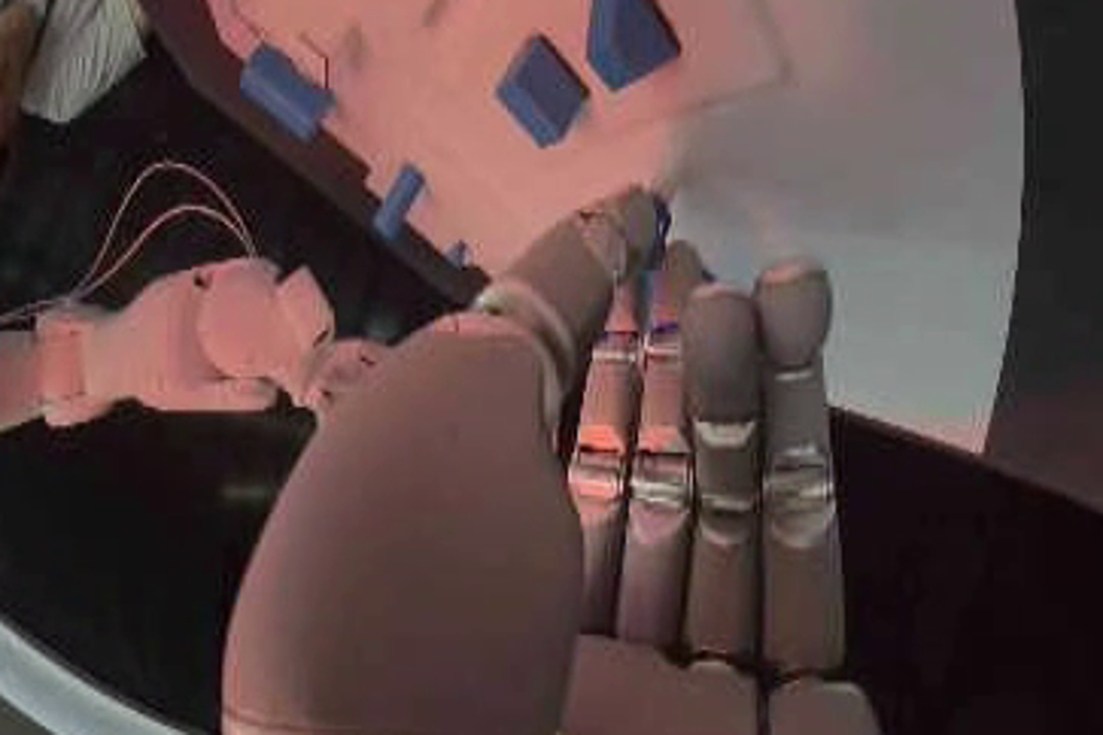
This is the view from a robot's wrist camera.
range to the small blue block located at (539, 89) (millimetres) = 103
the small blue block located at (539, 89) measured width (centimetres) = 2.0
